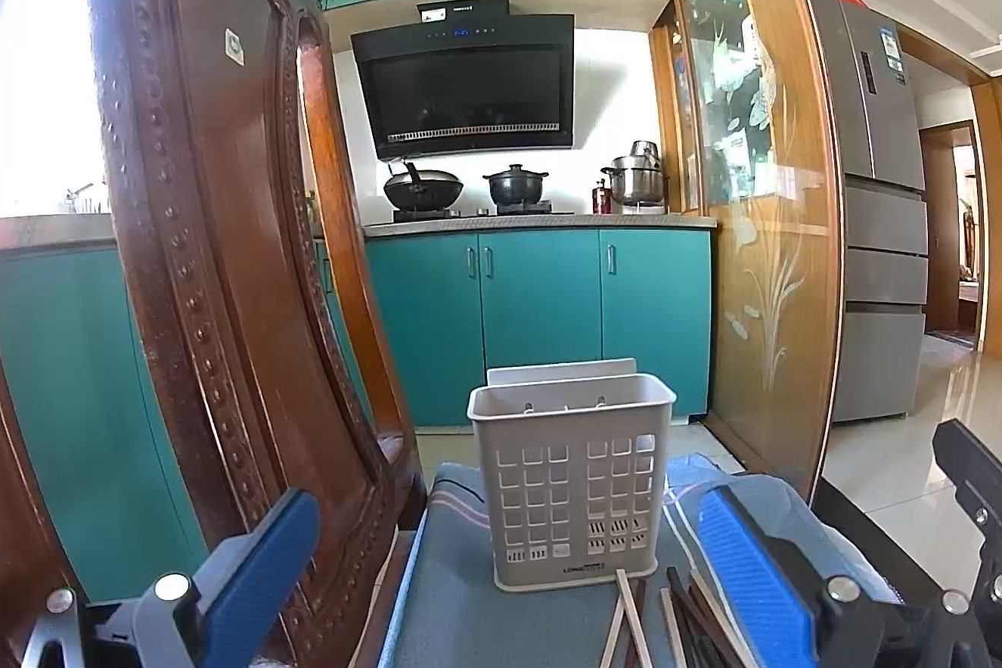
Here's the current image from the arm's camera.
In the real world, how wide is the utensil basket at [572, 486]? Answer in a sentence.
I'd put it at 13.7 cm.
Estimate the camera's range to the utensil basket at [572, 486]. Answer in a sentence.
Its depth is about 33.3 cm.
